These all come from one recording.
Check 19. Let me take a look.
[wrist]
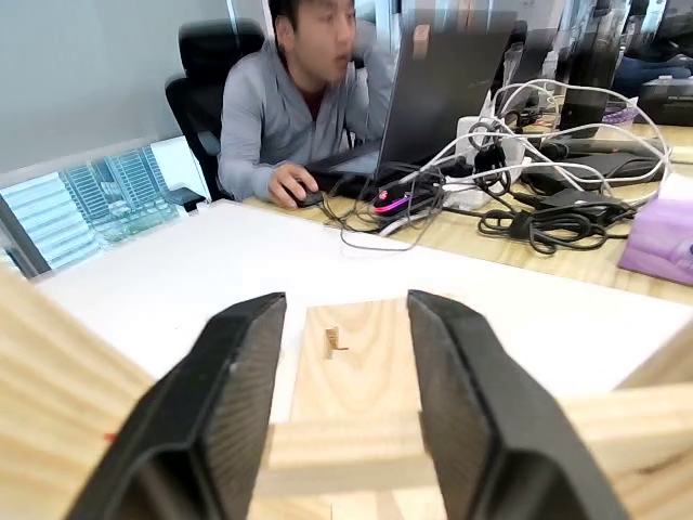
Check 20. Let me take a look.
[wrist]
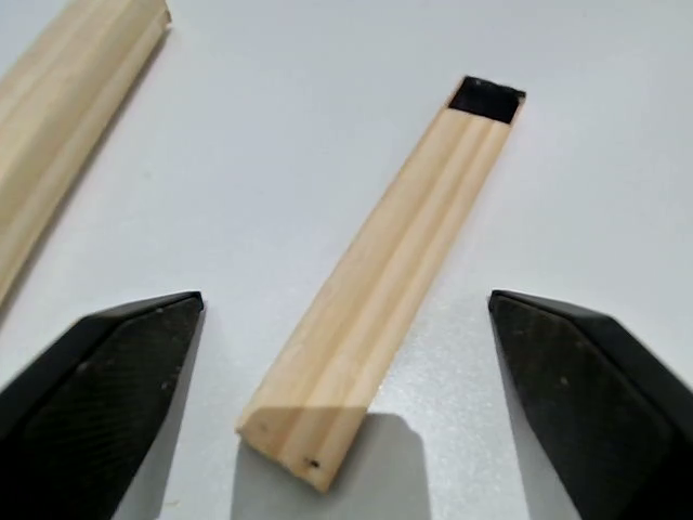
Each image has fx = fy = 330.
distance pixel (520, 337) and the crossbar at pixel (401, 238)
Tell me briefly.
About 4.3 cm, straight-line.
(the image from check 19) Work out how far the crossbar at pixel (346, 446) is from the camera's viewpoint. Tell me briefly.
Close to 8.0 cm.
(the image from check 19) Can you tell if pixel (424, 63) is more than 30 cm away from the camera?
yes
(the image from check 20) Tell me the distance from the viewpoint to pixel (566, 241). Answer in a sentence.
I'd estimate 11.2 cm.
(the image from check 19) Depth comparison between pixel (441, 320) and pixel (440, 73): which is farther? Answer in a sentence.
The more distant is pixel (440, 73).
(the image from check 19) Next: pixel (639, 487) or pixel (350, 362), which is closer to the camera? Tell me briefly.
Pixel (639, 487), I think.
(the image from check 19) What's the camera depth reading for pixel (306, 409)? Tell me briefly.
Looks like 22.9 cm.
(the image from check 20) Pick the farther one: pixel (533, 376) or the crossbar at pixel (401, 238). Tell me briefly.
The crossbar at pixel (401, 238).
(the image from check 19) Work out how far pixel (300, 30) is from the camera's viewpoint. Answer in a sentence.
The depth is 74.3 cm.
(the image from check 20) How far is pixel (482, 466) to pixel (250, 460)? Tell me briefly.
Estimated: 6.0 cm.
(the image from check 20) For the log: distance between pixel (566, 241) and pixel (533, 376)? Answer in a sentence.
It comes to 5.9 cm.
